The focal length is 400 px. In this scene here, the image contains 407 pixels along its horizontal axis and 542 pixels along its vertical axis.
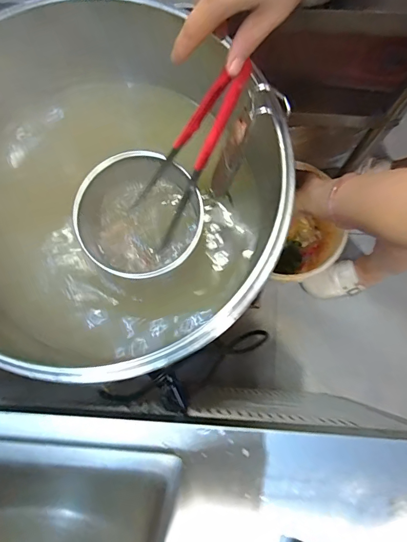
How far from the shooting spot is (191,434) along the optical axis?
41.7 cm

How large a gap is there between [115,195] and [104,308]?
0.516 ft

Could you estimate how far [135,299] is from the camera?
55.4cm

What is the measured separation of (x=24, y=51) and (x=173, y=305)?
1.277ft

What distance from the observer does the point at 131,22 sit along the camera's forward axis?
0.568m

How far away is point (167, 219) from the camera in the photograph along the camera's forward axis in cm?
57.0

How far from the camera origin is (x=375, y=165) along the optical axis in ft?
4.011

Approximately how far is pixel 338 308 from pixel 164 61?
924 millimetres

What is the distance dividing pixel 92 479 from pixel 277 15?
1.417 ft

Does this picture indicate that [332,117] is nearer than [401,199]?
No

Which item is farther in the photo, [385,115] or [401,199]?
[385,115]

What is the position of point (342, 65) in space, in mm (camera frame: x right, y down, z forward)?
(242, -358, 705)

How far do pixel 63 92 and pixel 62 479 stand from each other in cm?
50.2

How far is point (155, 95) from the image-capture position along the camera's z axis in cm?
60.8

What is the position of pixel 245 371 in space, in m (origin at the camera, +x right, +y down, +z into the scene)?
(0.120, 0.287, 1.151)

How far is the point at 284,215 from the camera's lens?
16.37 inches

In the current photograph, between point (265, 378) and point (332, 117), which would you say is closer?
point (332, 117)

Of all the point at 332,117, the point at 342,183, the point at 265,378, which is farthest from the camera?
the point at 265,378

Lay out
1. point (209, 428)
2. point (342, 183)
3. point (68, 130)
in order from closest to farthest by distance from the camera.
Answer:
point (209, 428), point (342, 183), point (68, 130)

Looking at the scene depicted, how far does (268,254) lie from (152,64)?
14.59 inches

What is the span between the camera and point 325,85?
73.3cm

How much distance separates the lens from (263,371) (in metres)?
1.179

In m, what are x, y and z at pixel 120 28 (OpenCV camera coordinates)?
(-0.117, -0.341, 0.569)
